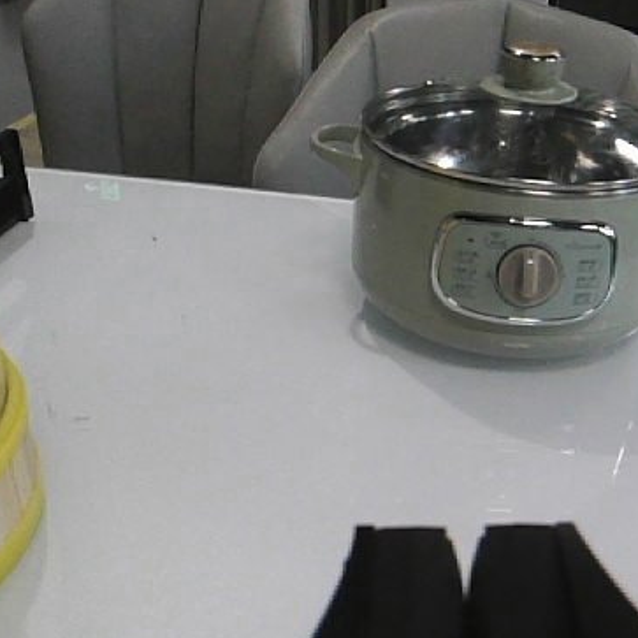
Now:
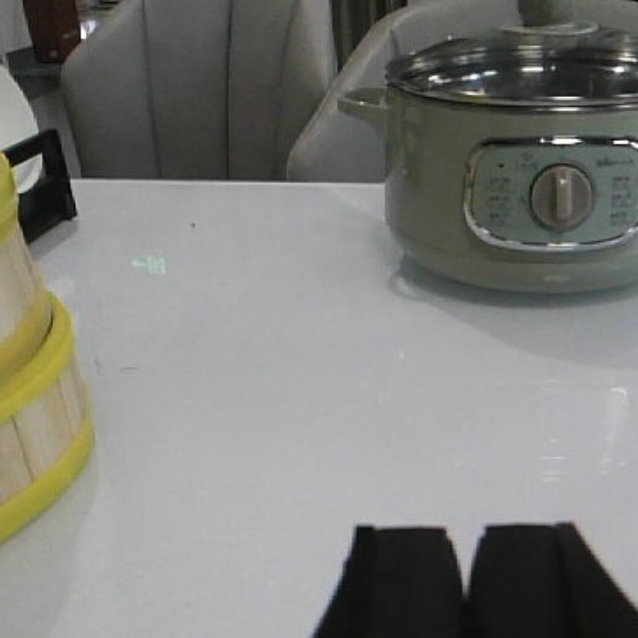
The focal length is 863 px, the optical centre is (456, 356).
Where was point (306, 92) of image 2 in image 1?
[279, 69]
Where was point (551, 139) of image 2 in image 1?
[521, 220]
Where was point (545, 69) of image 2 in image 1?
[522, 133]
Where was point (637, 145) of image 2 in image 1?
[605, 229]
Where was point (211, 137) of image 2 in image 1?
[177, 103]
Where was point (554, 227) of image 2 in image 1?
[518, 304]
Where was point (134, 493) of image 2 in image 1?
[82, 575]
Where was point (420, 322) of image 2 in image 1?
[380, 380]
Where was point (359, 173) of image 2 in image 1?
[329, 181]
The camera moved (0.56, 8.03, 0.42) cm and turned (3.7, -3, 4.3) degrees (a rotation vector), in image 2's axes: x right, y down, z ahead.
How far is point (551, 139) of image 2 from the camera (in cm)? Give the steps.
In image 1: (521, 220)
Lens distortion: small
Without the rotation = (521, 220) rotated by (-3.7, 3, -4.3) degrees = (558, 270)
Shift in y = 270 − 139 = 131 px
Pixels from centre = 270 − 356 = -86 px
Depth = (focal length × move down − pixels from centre × move ahead) / shift = (863 × 8.03 − (-86) × 0.42) / 131 = (6929.89 − (-36.12)) / 131 = 6966.01 / 131 = 53.2 cm
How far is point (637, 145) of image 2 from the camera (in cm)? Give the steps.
In image 1: (605, 229)
Lens distortion: small
Without the rotation = (605, 229) rotated by (-3.7, 3, -4.3) degrees = (643, 272)
Shift in y = 272 − 145 = 127 px
Pixels from centre = 272 − 356 = -84 px
Depth = (focal length × move down − pixels from centre × move ahead) / shift = (863 × 8.03 − (-84) × 0.42) / 127 = (6929.89 − (-35.28)) / 127 = 6965.17 / 127 = 54.8 cm
